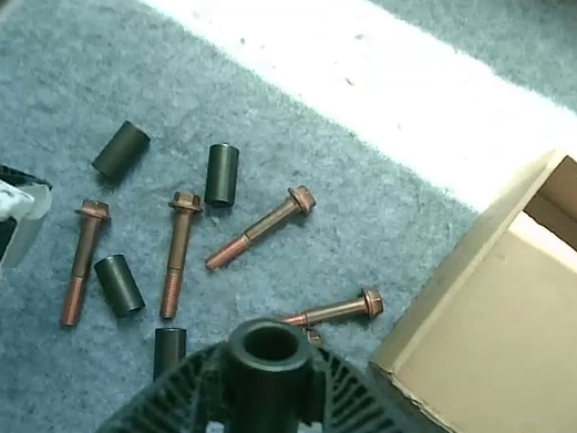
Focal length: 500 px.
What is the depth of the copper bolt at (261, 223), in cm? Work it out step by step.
Physical size ~ 6.3 cm
Edges: (219, 249), (310, 194)
Size in the image = sqrt((310 - 219)**2 + (249 - 194)**2) = 106 px
Distance = focal length * physical size / size in the image = 500 * 6.3 / 106 = 29.7 cm
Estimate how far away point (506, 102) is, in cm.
32.0
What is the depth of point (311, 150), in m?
0.312
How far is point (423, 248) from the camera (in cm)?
30.9
